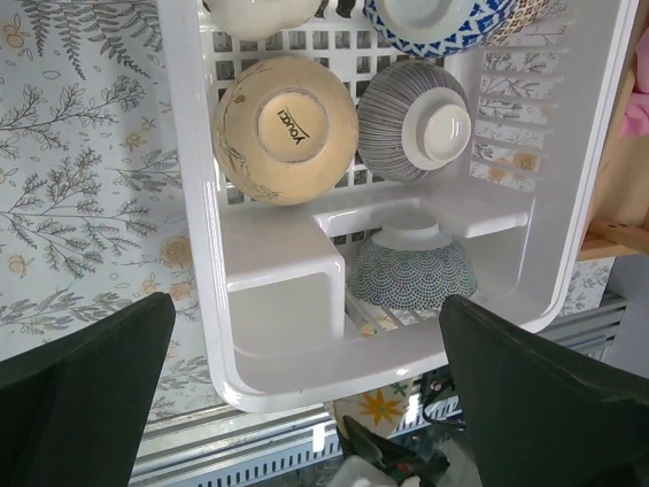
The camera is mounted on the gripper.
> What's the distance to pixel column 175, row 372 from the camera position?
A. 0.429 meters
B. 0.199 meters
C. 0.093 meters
A
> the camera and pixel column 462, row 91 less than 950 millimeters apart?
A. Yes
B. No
A
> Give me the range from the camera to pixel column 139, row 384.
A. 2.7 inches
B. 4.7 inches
B
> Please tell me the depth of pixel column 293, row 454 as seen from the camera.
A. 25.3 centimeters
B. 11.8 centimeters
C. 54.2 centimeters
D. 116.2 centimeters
C
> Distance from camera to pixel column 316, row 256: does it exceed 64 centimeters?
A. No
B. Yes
A
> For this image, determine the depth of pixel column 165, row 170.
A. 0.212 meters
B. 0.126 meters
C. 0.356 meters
C
